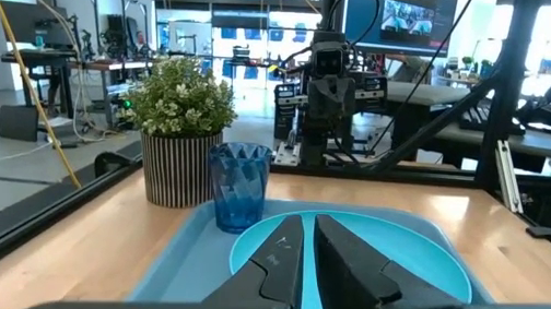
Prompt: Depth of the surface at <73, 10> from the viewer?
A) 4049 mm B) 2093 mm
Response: A

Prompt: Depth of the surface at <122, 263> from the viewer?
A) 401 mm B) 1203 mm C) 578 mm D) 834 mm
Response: A

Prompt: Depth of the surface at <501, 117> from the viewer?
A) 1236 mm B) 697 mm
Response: B

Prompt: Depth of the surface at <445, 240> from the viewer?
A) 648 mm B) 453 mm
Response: B

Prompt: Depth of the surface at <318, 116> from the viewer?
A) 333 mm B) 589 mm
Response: B

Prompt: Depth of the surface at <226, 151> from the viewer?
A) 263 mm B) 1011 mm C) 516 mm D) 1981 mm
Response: C

